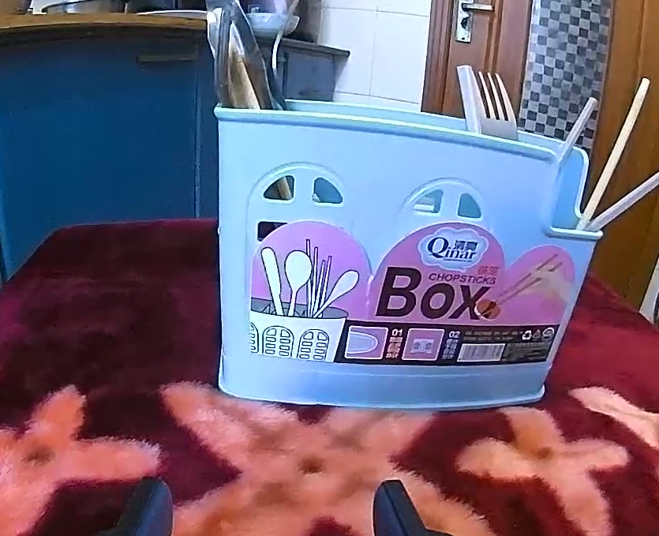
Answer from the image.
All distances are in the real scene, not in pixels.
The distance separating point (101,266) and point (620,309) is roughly 47 cm.
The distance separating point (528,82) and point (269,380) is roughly 146 cm.
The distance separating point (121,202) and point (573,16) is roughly 139 cm.
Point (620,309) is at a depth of 41 cm.
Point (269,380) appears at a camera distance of 23 cm.
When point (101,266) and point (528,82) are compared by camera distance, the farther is point (528,82).
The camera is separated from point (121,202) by 76 cm.
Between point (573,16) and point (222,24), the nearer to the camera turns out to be point (222,24).
